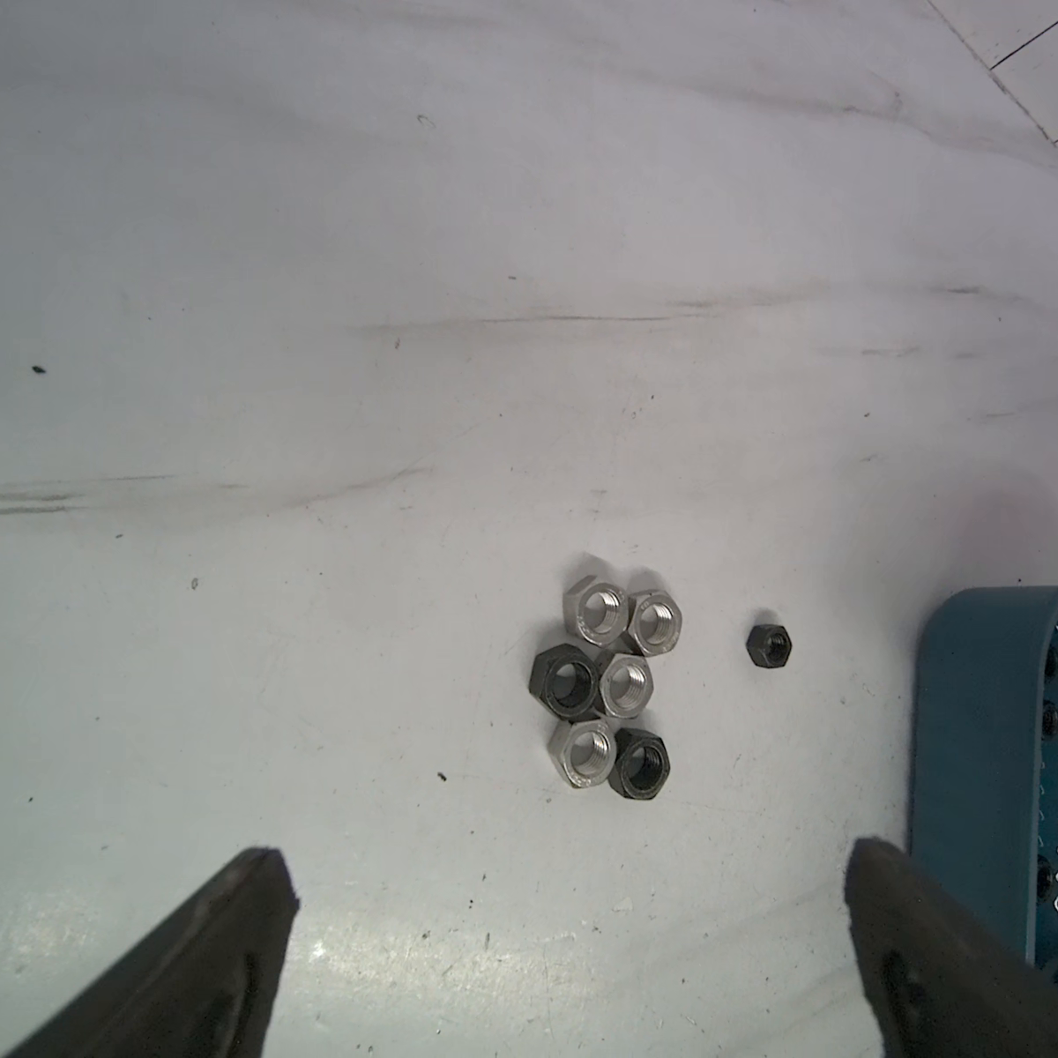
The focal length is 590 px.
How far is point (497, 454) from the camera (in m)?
0.225
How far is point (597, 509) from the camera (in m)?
0.242
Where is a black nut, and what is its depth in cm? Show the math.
Location: (564, 674)
Endpoints: (538, 654), (595, 708)
Apparent span = sqrt((595 - 538)**2 + (708 - 654)**2) = 79 px
Physical span ~ 3.0 cm
Depth = focal length * physical span / apparent span = 590 * 3.0 / 79 = 22.4 cm
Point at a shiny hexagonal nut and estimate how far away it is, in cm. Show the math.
Location: (594, 604)
Endpoints: (565, 595), (625, 625)
Apparent span = sqrt((625 - 565)**2 + (625 - 595)**2) = 67 px
Physical span ~ 2.7 cm
Depth = focal length * physical span / apparent span = 590 * 2.7 / 67 = 23.8 cm
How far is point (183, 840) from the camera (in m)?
0.180
